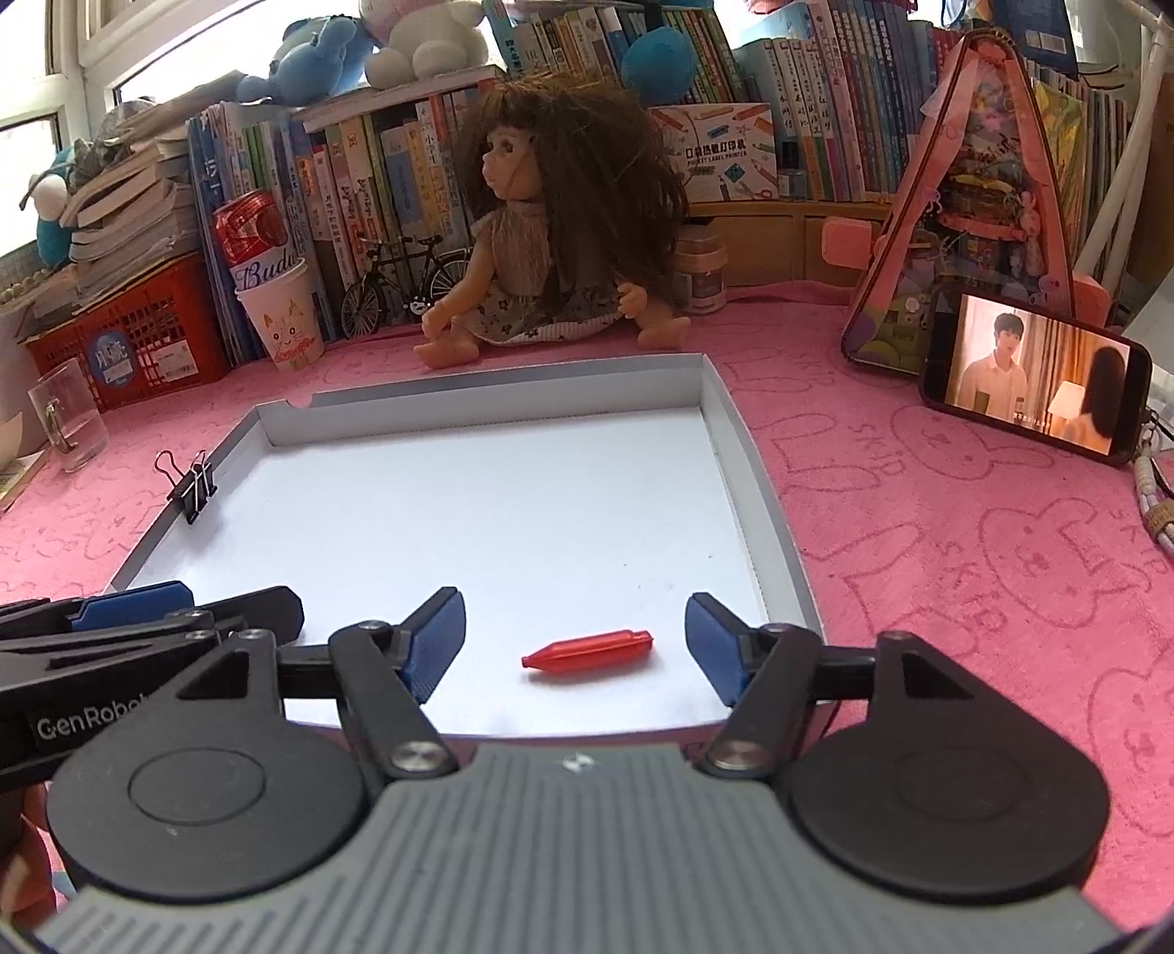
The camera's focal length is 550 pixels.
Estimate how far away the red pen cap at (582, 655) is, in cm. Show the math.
Physical size ~ 4.5 cm
Edge pixels: (523, 666), (652, 643)
Apparent size = sqrt((652 - 523)**2 + (666 - 643)**2) = 131 px
Distance from the camera = focal length * physical size / apparent size = 550 * 4.5 / 131 = 18.9 cm
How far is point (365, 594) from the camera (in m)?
0.221
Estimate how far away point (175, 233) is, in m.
0.419
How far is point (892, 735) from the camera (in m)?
0.054
